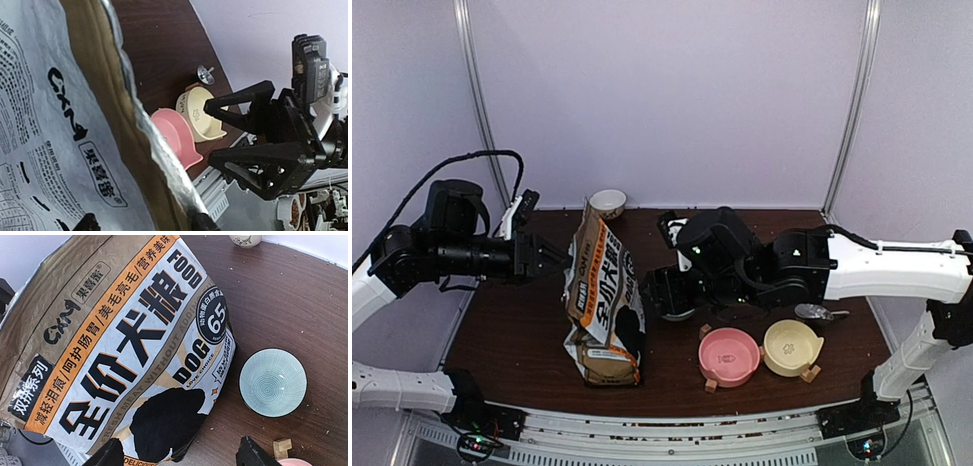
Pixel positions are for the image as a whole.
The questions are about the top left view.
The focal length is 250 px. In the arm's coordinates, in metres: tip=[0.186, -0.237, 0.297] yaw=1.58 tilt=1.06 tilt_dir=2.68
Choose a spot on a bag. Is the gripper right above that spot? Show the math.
Bag: pixel (27, 105)
Where the gripper would land: (63, 215)
Error right in the image ≈ -0.041 m
Error up in the image ≈ 0.069 m
Image right, in the arm's axes = (cos(yaw), sin(yaw)) = (cos(1.58), sin(1.58)) = (-0.009, 1.000)
Image up, in the arm's axes = (-sin(yaw), cos(yaw)) = (-1.000, -0.009)
Move = error right · image right + error up · image up = -0.041 · (-0.009, 1.000) + 0.069 · (-1.000, -0.009) = (-0.069, -0.042) m
New position = tip + move = (0.186, -0.237) + (-0.069, -0.042) = (0.117, -0.279) m
Length of the move = √((-0.069)² + (-0.042)²) = 0.081 m
Lined up (within 0.02 m)? 0.081 ≥ 0.02, so no
